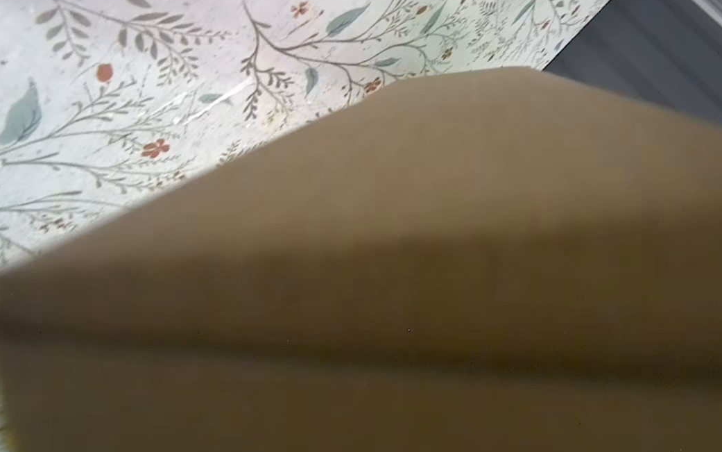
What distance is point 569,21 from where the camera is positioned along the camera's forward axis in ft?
1.846

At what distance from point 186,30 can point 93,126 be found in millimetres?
57

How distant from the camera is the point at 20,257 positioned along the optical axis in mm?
267

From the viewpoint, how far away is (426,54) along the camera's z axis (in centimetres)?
37.1

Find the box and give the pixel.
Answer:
(460, 359)

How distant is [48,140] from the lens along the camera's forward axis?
216mm

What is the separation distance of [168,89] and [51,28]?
0.060m

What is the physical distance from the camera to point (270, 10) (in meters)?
0.227

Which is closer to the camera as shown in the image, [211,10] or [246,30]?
[211,10]

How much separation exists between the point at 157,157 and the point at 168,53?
0.232 feet

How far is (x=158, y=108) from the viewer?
0.239 m

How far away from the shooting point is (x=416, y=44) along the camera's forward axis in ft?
1.142

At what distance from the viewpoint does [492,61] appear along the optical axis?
0.486m

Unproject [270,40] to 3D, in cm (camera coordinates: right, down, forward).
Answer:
(-4.6, -9.1, 24.6)

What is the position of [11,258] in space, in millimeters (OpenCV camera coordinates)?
(-166, 12, 264)

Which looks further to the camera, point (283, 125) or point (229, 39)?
point (283, 125)

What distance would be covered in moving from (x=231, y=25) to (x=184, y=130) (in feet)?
0.219
